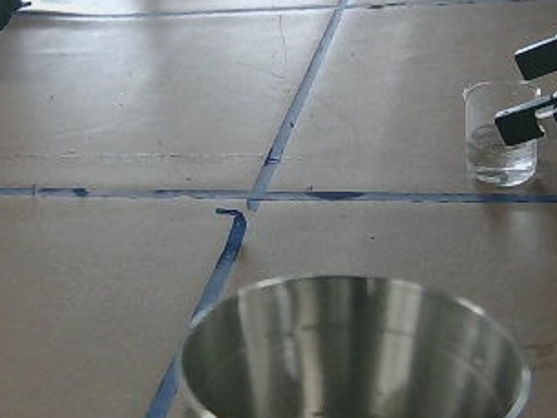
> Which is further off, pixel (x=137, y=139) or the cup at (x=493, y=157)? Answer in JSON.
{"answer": "pixel (x=137, y=139)"}
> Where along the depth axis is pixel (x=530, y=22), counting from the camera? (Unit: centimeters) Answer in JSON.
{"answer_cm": 82}
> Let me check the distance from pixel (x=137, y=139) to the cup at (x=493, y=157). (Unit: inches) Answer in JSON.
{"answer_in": 11}
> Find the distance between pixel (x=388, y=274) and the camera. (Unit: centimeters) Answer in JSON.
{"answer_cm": 50}
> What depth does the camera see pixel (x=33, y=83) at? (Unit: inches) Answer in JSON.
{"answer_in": 33}
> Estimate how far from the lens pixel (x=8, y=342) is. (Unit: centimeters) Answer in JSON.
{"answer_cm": 49}
